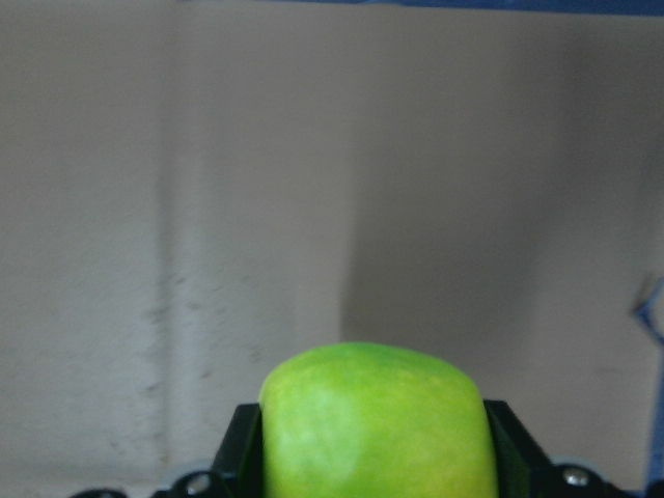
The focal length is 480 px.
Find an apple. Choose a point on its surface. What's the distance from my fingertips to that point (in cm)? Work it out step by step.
Where the fingertips would meet: pixel (370, 425), depth ≈ 16.0 cm
Apple: pixel (367, 419), depth ≈ 13.8 cm
Forward = object depth − fingertip depth = 13.8 − 16.0 = -2.2 cm
Right of the fingertips ≈ -0.2 cm
Down from the fingertips ≈ -1.0 cm
Total distance = √(forward² + right² + down²) = √((-2.2)² + (-0.2)² + (-1.0)²) = 2.4 cm
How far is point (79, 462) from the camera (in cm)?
23.9
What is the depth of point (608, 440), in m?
0.24
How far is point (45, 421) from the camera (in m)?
0.24
